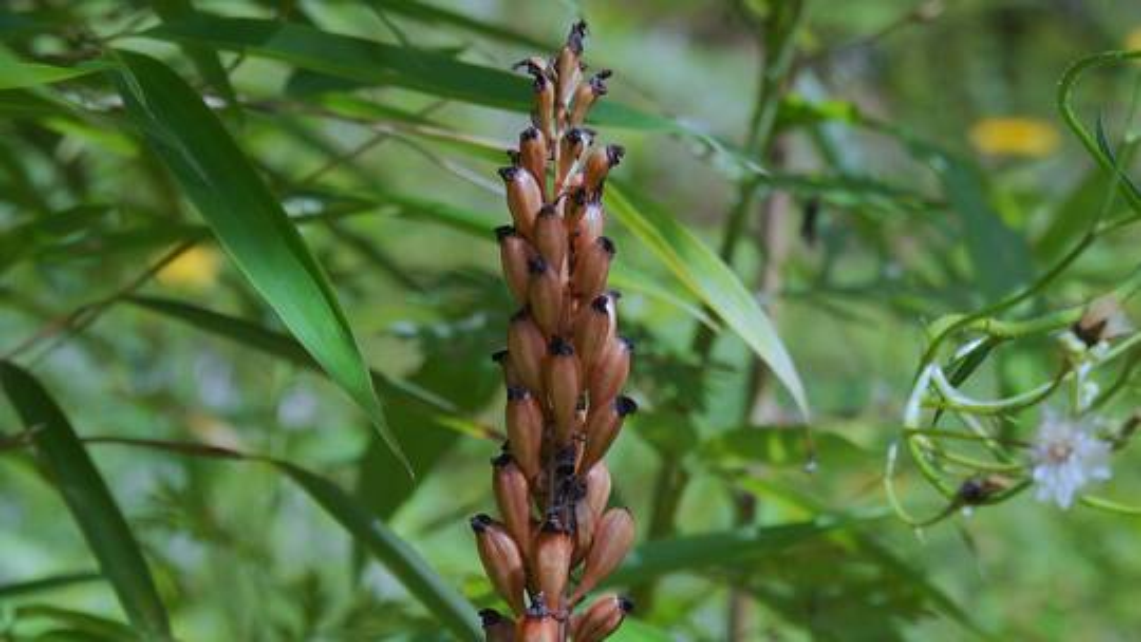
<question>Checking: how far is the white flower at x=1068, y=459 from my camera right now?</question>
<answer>The distance from the camera to the white flower at x=1068, y=459 is 541 mm.</answer>
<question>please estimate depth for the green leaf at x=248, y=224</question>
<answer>The camera depth at the green leaf at x=248, y=224 is 571 mm.</answer>
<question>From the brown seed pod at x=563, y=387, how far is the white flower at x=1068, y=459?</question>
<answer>In the real scene, the brown seed pod at x=563, y=387 and the white flower at x=1068, y=459 are separated by 99 mm, point to point.</answer>
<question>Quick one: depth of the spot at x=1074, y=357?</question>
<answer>The camera depth at the spot at x=1074, y=357 is 551 mm.</answer>
